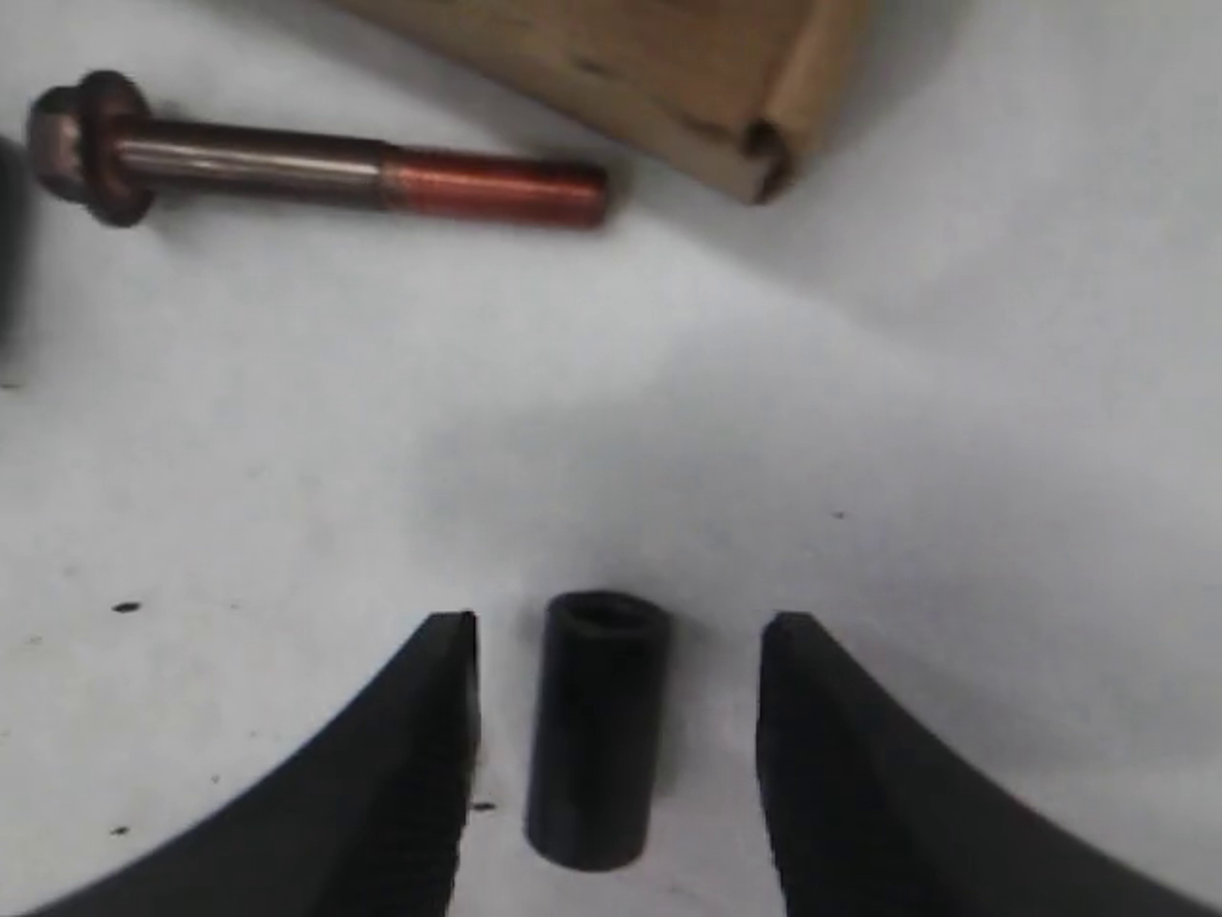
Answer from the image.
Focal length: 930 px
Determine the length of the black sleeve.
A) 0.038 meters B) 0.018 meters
A)
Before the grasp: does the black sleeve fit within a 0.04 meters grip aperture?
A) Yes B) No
A)
